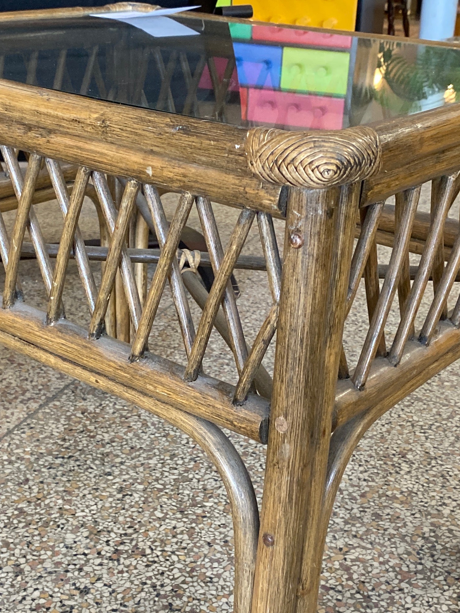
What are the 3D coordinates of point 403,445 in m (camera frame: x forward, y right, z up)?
(1.34, 0.26, -0.21)

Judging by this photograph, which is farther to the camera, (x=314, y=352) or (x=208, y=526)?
(x=208, y=526)

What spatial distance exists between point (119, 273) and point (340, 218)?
0.51m

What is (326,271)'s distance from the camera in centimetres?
56

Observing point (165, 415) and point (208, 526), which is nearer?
point (165, 415)

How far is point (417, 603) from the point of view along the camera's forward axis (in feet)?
3.31

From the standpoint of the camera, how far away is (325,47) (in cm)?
103

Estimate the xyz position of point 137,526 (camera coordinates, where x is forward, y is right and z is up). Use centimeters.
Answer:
(111, -12, -28)

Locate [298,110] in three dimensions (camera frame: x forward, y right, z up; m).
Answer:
(0.67, 0.05, 0.14)

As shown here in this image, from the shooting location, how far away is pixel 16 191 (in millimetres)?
758

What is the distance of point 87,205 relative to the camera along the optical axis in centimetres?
238

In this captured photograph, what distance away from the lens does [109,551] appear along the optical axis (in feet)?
3.49

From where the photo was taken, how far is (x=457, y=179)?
79cm

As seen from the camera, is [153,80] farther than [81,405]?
No

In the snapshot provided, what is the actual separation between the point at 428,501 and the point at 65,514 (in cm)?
48

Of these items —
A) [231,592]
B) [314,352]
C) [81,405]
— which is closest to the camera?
[314,352]

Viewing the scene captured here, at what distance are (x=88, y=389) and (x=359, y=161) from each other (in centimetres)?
100

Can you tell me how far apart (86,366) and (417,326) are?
3.96ft

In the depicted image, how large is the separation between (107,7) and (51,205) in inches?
45.5

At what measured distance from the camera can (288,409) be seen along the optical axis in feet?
1.95

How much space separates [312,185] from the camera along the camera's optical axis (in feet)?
1.71

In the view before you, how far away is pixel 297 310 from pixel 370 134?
0.38 feet

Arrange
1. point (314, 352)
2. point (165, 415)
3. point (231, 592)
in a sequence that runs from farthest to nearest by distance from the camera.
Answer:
point (231, 592)
point (165, 415)
point (314, 352)
